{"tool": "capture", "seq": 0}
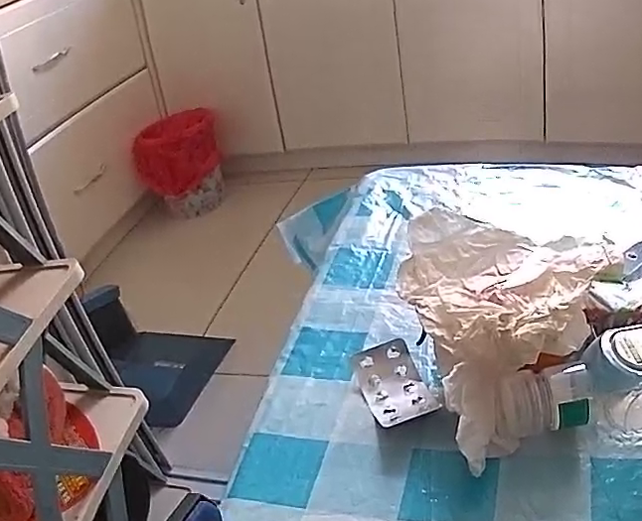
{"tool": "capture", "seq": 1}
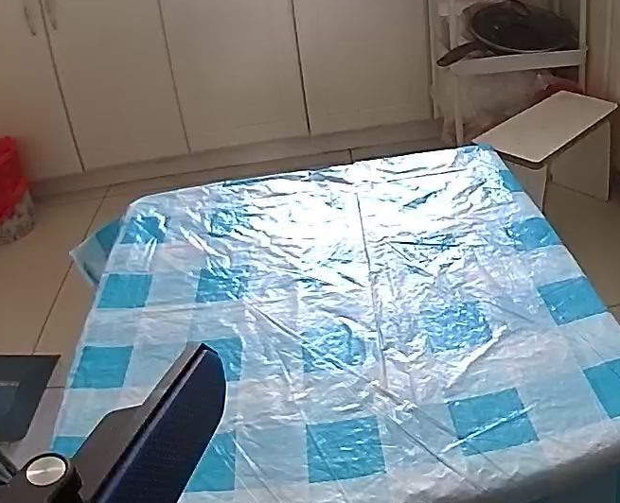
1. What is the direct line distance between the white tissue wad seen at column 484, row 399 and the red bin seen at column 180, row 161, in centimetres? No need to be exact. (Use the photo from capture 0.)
My estimate is 142 cm.
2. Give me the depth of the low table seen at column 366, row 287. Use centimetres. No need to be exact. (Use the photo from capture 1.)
That's 57 cm.
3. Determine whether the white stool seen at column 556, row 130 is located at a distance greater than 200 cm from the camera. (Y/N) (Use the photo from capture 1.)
N
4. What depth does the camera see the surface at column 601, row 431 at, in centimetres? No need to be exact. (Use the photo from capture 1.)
Roughly 37 cm.
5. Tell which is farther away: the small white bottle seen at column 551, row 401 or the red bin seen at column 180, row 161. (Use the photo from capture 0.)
The farther one is the red bin.
